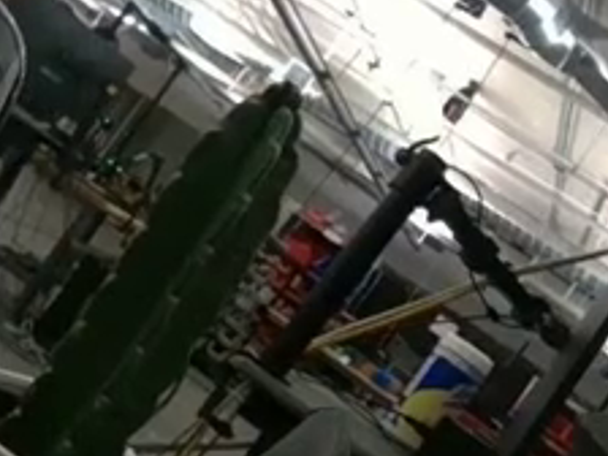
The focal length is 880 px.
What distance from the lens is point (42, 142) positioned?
160.34 inches

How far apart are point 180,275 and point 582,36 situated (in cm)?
364.5

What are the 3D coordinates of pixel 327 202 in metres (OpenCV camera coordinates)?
(0.148, -0.147, 5.278)

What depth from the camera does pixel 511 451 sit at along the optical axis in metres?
1.187

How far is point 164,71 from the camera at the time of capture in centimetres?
531.7

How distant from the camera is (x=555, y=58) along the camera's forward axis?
12.673ft

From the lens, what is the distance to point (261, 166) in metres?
0.473

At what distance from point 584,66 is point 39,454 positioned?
375.5 cm

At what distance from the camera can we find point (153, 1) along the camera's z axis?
5.422m

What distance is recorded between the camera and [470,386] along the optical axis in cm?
154.0

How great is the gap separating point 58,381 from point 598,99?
383.7 cm

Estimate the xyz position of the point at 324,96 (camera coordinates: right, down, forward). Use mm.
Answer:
(135, -785, 5385)

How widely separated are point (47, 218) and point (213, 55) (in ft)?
5.604

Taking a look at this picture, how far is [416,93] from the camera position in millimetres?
5364

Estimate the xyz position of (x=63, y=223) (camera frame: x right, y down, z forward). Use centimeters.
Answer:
(-109.9, -1.1, 419.5)

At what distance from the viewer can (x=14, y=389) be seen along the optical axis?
49.1cm

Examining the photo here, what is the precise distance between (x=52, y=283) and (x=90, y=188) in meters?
0.557

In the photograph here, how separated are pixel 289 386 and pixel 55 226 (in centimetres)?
317.6
